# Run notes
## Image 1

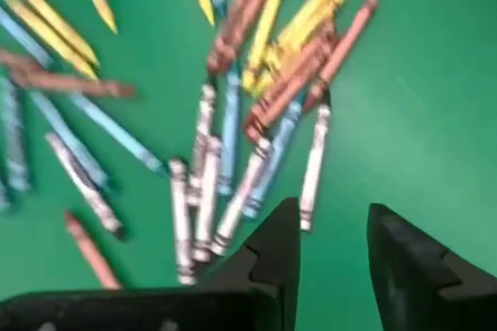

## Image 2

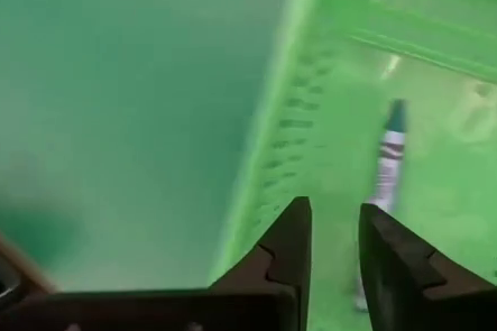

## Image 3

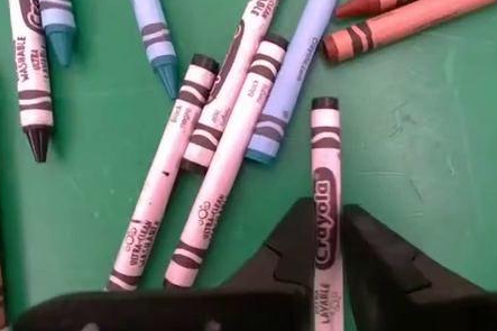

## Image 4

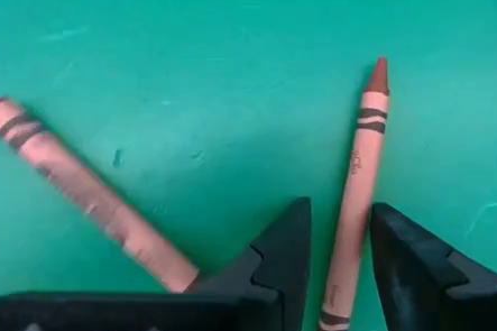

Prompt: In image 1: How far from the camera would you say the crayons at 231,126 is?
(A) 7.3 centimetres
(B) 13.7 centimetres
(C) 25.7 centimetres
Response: C

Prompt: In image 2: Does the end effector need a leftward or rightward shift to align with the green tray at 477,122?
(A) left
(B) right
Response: B

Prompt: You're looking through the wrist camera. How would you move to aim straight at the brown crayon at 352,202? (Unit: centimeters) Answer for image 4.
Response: Right by 0.4 centimetres, then up by 0.9 centimetres.

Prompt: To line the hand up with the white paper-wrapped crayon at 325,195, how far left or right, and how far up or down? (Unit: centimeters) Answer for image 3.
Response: Left by 0.3 centimetres, then up by 0.8 centimetres.

